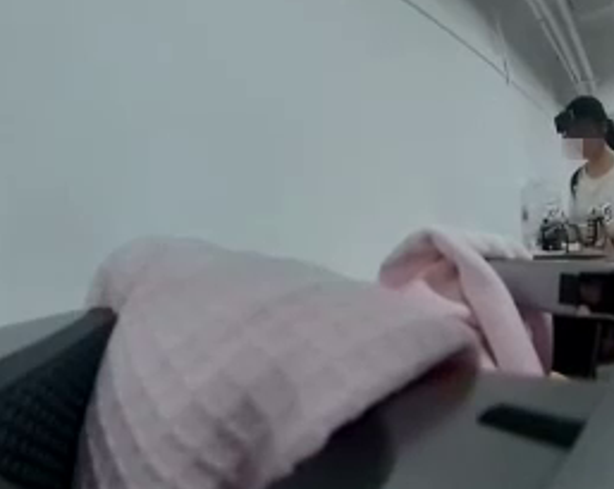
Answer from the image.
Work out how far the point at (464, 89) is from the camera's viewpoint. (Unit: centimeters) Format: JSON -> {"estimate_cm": 182.9}
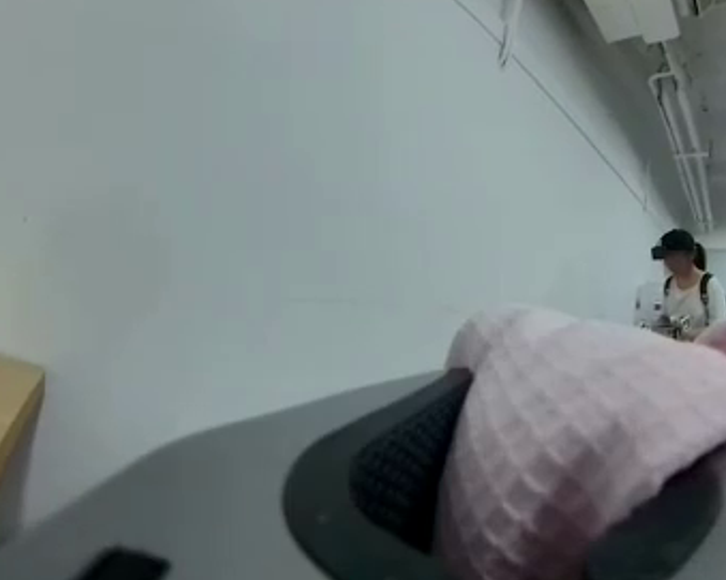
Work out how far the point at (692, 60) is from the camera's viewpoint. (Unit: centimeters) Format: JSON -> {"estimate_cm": 128.3}
